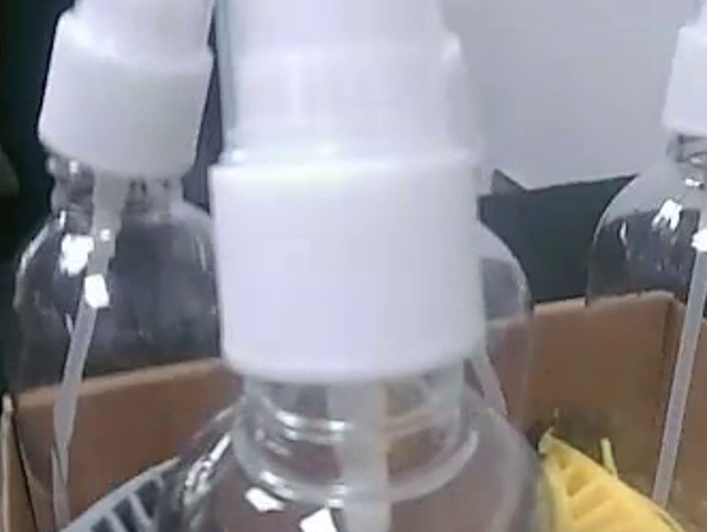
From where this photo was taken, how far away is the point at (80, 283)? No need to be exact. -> Around 147 mm.
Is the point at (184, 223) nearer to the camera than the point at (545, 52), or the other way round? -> The point at (184, 223).
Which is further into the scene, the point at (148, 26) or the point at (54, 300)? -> The point at (54, 300).
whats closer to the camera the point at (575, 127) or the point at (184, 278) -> The point at (184, 278).
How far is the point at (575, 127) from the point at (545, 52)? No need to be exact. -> Around 99 mm.
